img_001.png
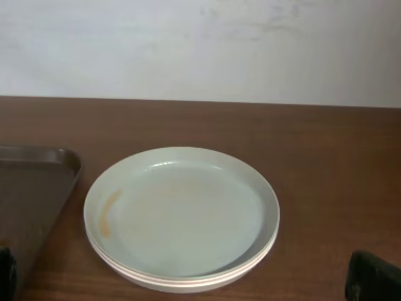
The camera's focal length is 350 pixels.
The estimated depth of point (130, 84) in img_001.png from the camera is 60.9 cm.
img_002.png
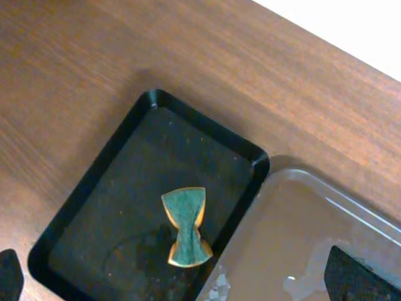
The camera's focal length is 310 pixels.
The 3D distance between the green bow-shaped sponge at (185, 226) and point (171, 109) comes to 16.1 cm.
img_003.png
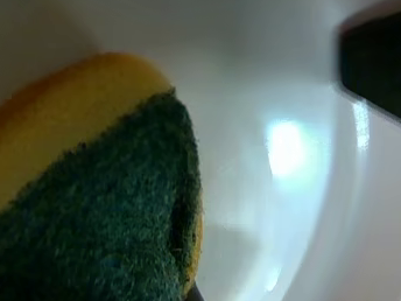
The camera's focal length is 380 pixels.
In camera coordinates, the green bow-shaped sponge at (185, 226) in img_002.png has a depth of 37.1 cm.
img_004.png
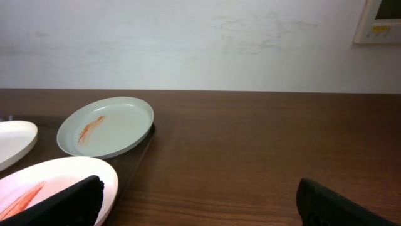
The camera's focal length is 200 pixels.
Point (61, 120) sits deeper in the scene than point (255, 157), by 12.8 cm.
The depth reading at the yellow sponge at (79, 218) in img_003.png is 5.9 cm.
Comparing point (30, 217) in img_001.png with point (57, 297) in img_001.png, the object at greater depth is point (30, 217) in img_001.png.
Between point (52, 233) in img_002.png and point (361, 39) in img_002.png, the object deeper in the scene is point (361, 39) in img_002.png.
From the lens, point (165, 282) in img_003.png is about 6.6 cm away.
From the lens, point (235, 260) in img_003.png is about 11.0 cm away.
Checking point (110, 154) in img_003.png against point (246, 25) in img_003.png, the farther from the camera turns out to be point (246, 25) in img_003.png.
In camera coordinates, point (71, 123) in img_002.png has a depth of 42.2 cm.
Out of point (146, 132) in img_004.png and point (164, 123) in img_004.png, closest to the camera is point (146, 132) in img_004.png.
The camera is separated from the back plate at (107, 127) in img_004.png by 43.9 cm.
